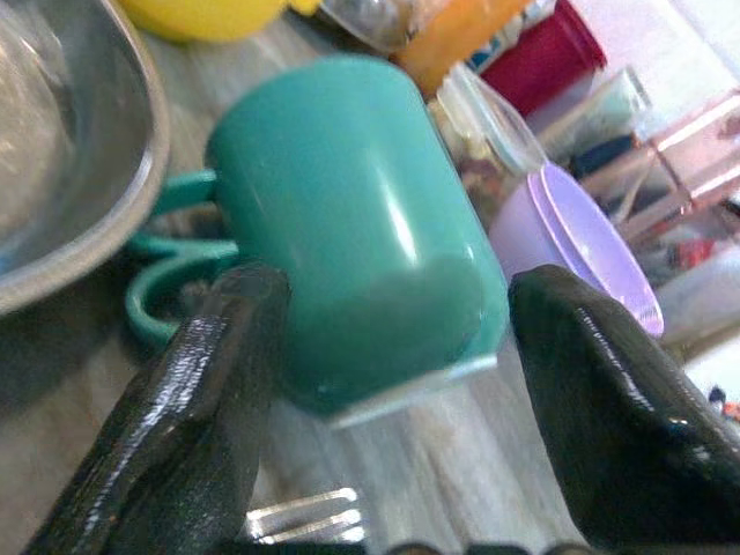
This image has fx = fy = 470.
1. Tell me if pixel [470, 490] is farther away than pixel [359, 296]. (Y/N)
Y.
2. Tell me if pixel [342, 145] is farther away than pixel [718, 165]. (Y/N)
N.
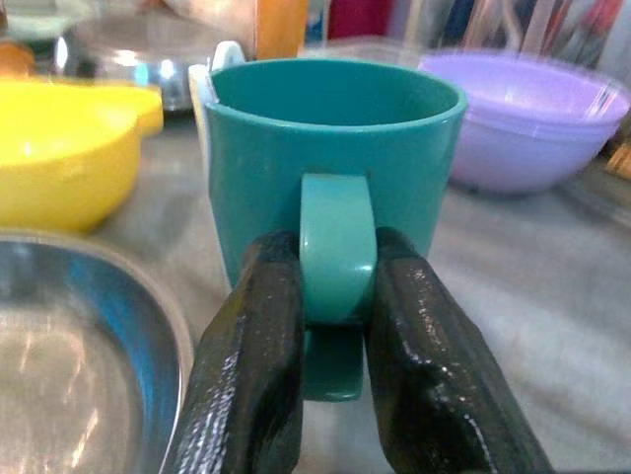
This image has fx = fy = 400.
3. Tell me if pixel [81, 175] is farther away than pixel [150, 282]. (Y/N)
Y.
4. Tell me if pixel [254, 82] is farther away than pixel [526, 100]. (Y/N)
N.
